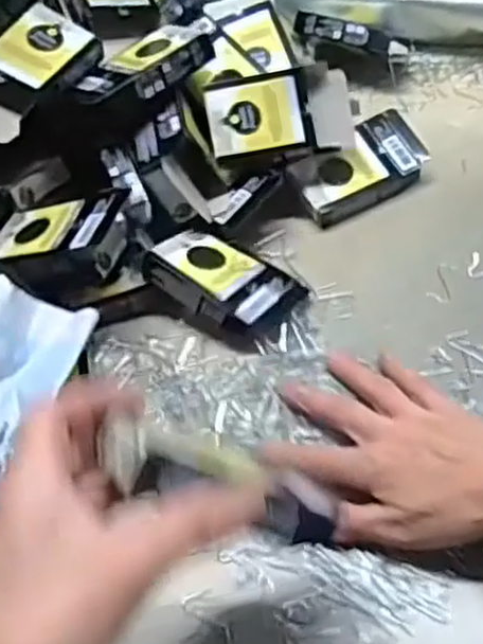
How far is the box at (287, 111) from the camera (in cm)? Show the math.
Edges: (206, 126), (351, 108)
Physical span ~ 10.3 cm
Span in pixels = sqrt((351 - 206)**2 + (126 - 108)**2) = 146 px
Focal length ~ 770 px
Depth = focal length * physical span / span in pixels = 770 * 10.3 / 146 = 54.3 cm
